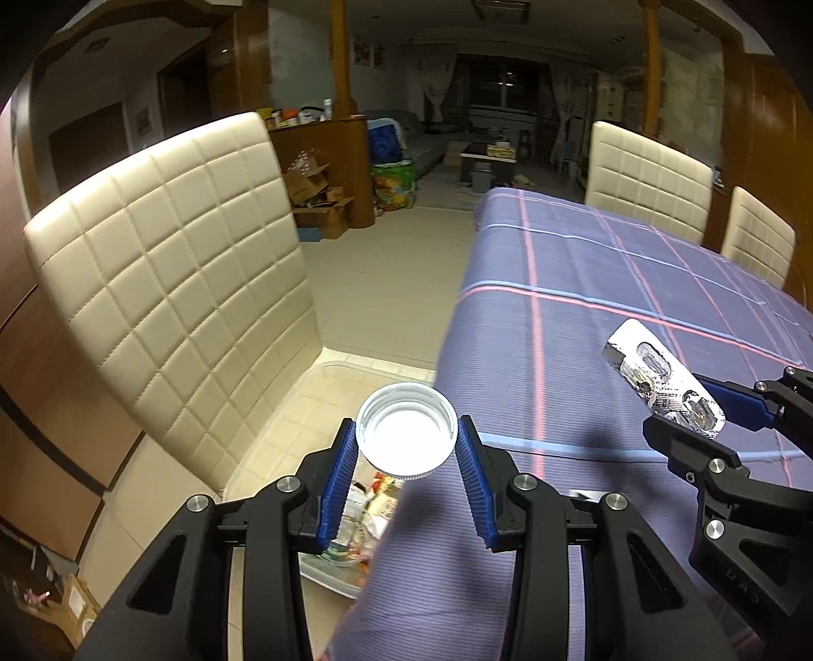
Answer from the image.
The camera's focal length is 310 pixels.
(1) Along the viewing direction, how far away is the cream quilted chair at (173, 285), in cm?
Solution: 29.8cm
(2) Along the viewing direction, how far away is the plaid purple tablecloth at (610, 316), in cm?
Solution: 25.7cm
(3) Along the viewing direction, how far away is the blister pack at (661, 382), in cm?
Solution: 10.6cm
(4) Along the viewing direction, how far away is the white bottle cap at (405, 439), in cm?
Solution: 12.0cm
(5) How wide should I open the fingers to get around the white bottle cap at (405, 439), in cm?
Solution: 4.1cm
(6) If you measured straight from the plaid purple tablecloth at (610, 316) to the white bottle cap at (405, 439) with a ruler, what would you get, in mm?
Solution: 251mm
